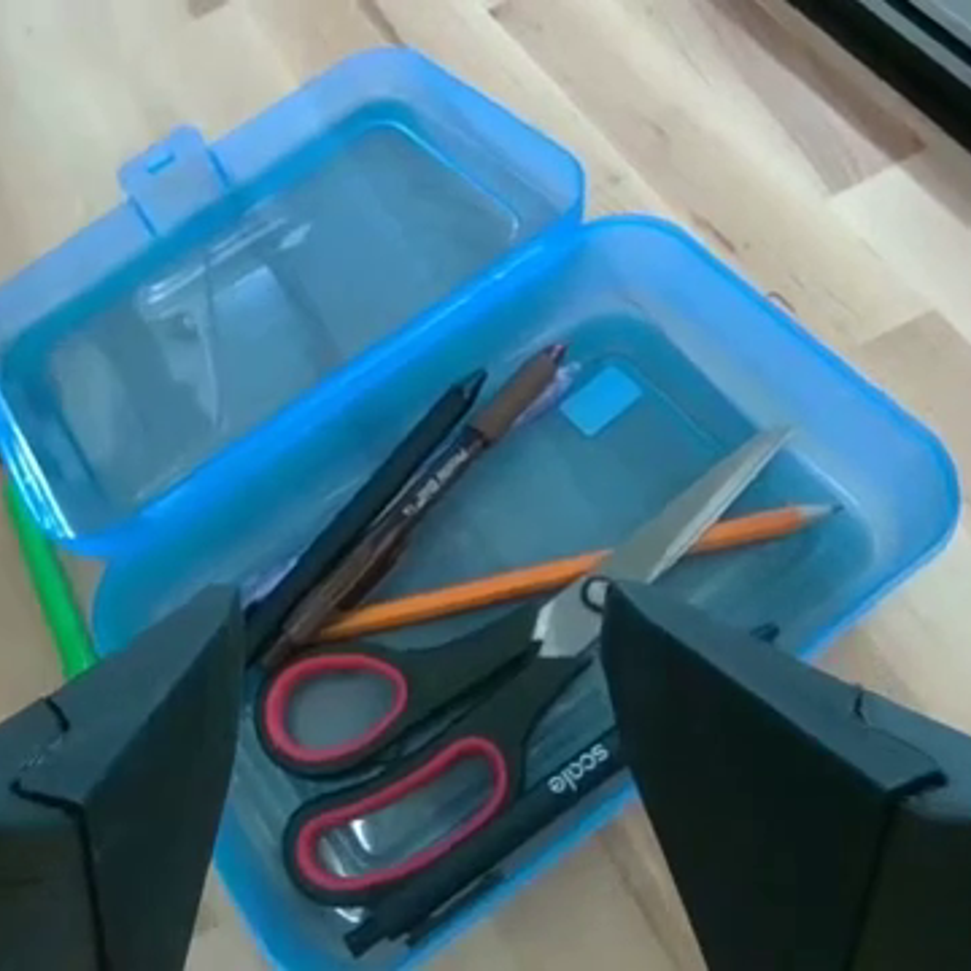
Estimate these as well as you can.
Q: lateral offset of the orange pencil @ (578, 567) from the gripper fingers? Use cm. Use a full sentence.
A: Relative to the jaws, the side-to-side position of the orange pencil @ (578, 567) is 5.4 cm to the right.
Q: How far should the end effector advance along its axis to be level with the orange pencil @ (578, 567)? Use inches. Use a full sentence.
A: Measured along the approach axis, the fingertips are short of the orange pencil @ (578, 567) by 5.6 in.
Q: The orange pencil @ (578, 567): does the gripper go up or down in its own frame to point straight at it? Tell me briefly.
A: It's down in the gripper's frame.
